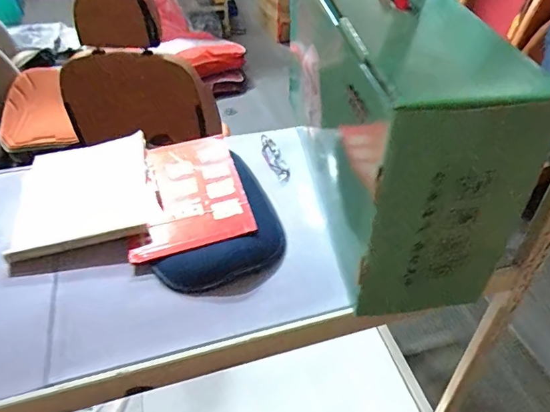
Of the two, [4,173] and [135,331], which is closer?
[135,331]

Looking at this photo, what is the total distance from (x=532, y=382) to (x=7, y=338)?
1.407 metres

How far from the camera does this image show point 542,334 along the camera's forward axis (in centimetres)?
151.1

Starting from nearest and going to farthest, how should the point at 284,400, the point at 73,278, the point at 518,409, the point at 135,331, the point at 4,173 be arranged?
the point at 135,331, the point at 73,278, the point at 4,173, the point at 284,400, the point at 518,409

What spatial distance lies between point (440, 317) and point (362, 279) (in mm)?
1007

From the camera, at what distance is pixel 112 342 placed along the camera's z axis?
24.33 inches

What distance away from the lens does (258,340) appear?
0.616 m

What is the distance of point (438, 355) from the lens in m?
1.461

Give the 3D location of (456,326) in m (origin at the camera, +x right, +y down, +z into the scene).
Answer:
(0.593, 0.394, 1.431)

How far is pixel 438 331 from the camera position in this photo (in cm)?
145.0

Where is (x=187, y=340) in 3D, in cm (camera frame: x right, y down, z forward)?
(-11.6, 17.9, 60.5)

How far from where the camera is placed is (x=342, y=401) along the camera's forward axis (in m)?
1.131

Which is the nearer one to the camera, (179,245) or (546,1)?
(179,245)

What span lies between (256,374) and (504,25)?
2101 millimetres

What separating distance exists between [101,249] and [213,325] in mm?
240

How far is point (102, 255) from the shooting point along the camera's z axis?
2.396 ft

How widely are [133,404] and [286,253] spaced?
71.8 centimetres

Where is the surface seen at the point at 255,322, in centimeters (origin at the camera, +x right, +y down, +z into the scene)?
(-2.6, 16.1, 62.4)

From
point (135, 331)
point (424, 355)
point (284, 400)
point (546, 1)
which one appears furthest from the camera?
point (546, 1)

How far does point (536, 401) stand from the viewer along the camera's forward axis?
1316 mm

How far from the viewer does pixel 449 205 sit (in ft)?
1.601

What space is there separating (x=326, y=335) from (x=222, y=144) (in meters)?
0.462
